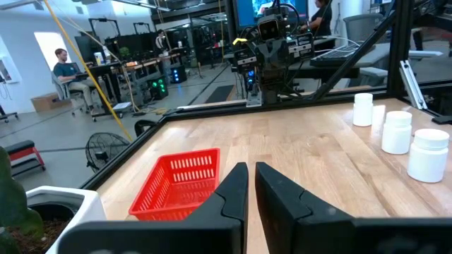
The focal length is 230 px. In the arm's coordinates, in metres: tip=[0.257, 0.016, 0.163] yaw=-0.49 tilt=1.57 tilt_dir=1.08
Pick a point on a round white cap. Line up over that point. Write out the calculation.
Round white cap: pixel (431, 137)
Where the gripper would land: below the picture
Error right in the picture ≈ 0.253 m
Error up in the picture ≈ 0.189 m
Picture right, in the arm's axes = (cos(yaw), sin(yaw)) = (cos(-0.49), sin(-0.49)) = (0.882, -0.471)
Picture up, in the arm's axes = (-sin(yaw), cos(yaw)) = (0.471, 0.882)
Move = error right × picture right + error up × picture up = 0.253 × (0.882, -0.471) + 0.189 × (0.471, 0.882) = (0.312, 0.048) m
Goal = tip + move = (0.257, 0.016) + (0.312, 0.048) = (0.569, 0.064) m
Distance to move = √(0.312² + 0.048²) = 0.316 m
Lined up already (within 0.02 m)? 0.316 ≥ 0.02, so no
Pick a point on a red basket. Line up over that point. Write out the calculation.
Red basket: pixel (181, 183)
Where the gripper would land: below the picture
Error right in the picture ≈ -0.120 m
Error up in the picture ≈ 0.255 m
Picture right, in the arm's axes = (cos(yaw), sin(yaw)) = (cos(-0.49), sin(-0.49)) = (0.882, -0.471)
Picture up, in the arm's axes = (-sin(yaw), cos(yaw)) = (0.471, 0.882)
Move = error right × picture right + error up × picture up = -0.120 × (0.882, -0.471) + 0.255 × (0.471, 0.882) = (0.014, 0.281) m
Goal = tip + move = (0.257, 0.016) + (0.014, 0.281) = (0.271, 0.297) m
Distance to move = √(0.014² + 0.281²) = 0.281 m
Lined up already (within 0.02 m)? 0.281 ≥ 0.02, so no
